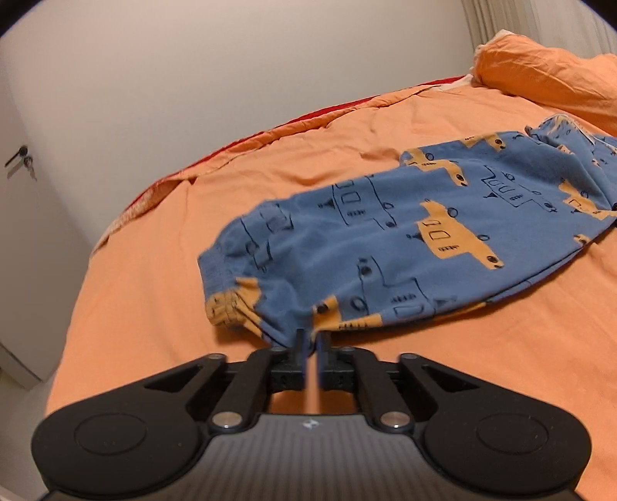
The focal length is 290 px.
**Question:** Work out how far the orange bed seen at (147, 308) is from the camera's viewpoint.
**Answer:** It's about 24.0 cm away.

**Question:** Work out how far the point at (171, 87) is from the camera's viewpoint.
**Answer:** It's about 106.8 cm away.

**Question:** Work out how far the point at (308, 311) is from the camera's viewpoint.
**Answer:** It's about 16.3 cm away.

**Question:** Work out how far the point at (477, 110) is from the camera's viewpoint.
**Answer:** It's about 44.9 cm away.

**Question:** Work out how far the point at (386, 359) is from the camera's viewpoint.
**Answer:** It's about 15.4 cm away.

